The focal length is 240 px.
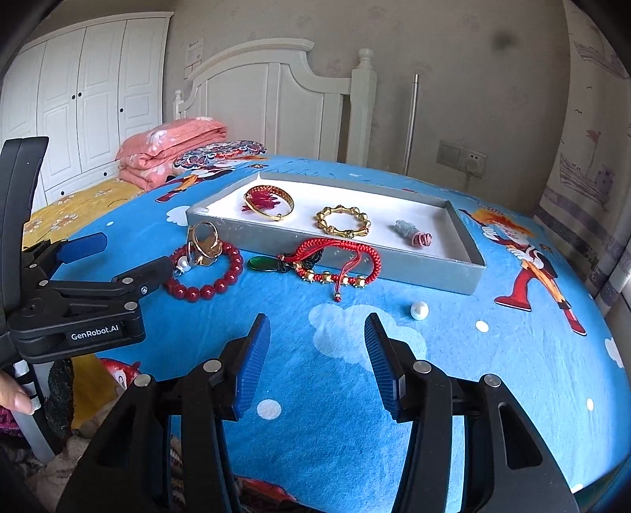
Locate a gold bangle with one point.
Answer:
[269, 202]

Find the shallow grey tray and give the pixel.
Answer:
[418, 268]

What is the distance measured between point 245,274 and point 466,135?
2.761ft

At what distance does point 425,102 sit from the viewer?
660 millimetres

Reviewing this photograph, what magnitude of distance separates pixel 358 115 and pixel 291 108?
33.2 cm

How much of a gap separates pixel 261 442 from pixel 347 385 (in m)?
0.058

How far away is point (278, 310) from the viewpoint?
171 mm

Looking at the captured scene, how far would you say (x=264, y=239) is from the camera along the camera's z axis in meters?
0.214

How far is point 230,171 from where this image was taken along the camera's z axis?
471 mm

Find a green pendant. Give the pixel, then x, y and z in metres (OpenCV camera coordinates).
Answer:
(262, 263), at (-0.047, 0.002, 0.206)

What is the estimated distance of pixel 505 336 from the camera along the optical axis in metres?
0.149

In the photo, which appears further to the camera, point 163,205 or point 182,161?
point 182,161

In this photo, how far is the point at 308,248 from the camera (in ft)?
0.643

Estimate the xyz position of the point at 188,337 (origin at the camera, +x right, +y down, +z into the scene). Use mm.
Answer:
(-87, 51, 142)

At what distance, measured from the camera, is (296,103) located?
2.916ft

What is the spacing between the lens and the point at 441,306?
0.180m

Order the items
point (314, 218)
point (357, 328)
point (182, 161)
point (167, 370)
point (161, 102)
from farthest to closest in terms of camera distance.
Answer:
point (161, 102)
point (182, 161)
point (314, 218)
point (357, 328)
point (167, 370)

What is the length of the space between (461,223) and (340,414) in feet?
0.802

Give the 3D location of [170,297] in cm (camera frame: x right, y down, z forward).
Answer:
(-11.8, 3.0, 16.9)

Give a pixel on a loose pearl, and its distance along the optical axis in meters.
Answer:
[419, 311], 0.164 meters

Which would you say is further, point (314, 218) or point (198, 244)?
point (314, 218)

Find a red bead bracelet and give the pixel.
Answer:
(209, 278)

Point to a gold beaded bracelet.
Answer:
[343, 221]
